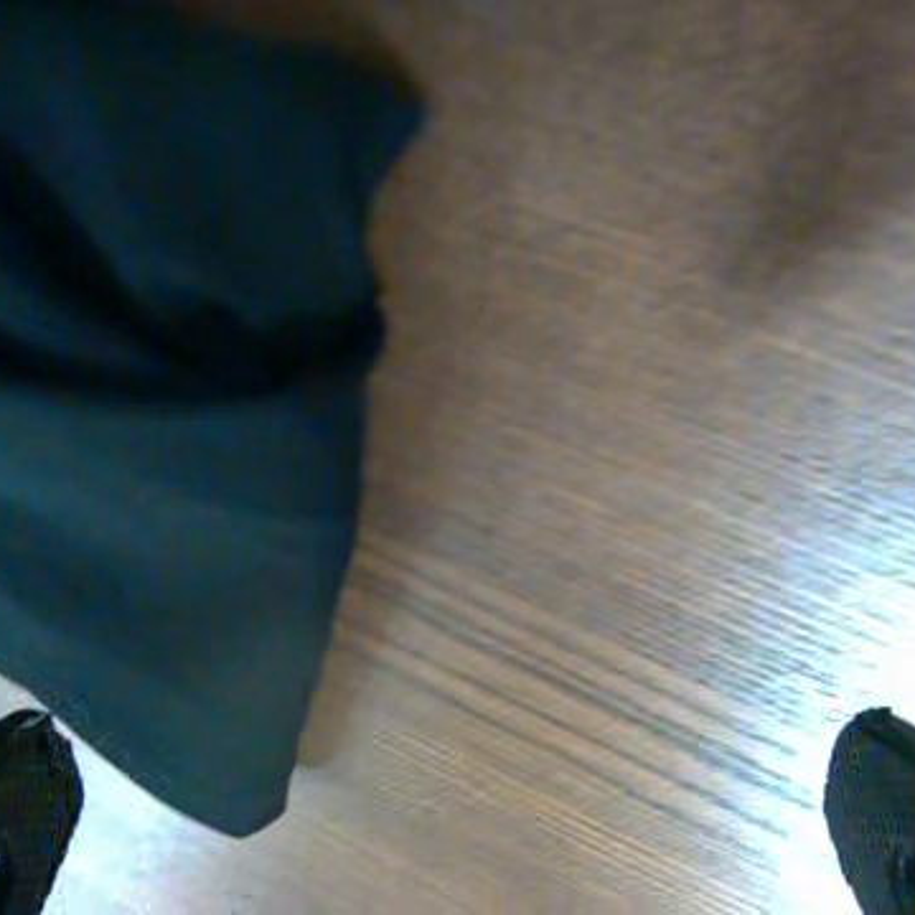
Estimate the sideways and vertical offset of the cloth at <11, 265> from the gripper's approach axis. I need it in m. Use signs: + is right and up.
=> [-0.084, 0.039]
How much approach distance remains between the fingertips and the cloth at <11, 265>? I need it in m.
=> 0.086
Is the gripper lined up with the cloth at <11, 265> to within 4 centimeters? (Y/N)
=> N
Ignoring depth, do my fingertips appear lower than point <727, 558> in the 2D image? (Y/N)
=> Y
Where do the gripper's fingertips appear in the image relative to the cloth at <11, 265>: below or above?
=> below
